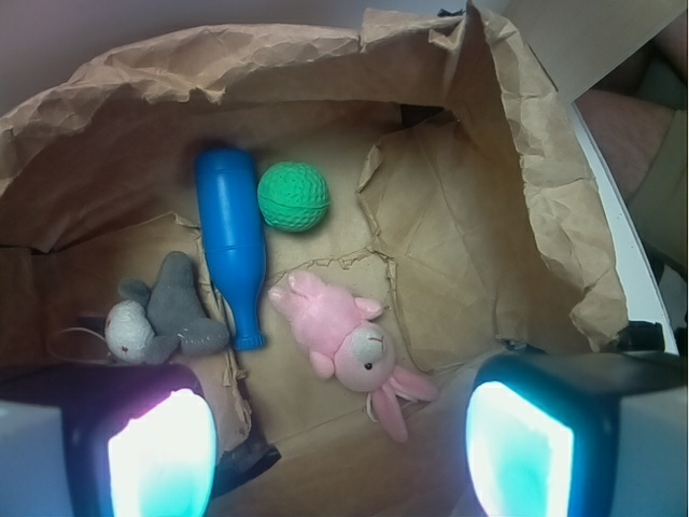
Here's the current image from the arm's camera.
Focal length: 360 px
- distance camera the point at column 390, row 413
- 0.20 meters
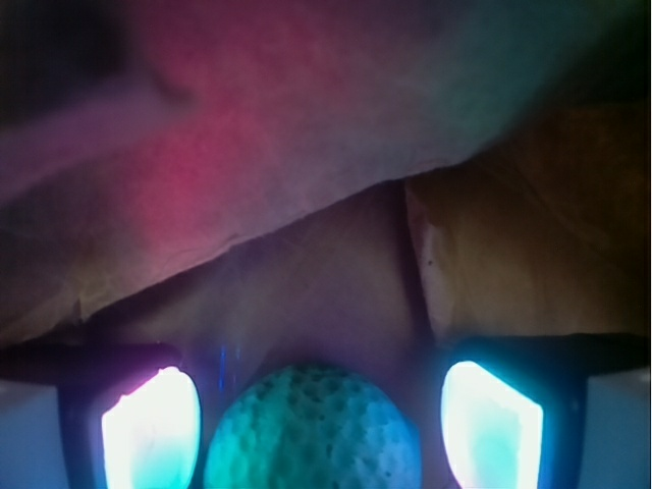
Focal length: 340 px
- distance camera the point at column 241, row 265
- 0.11 meters
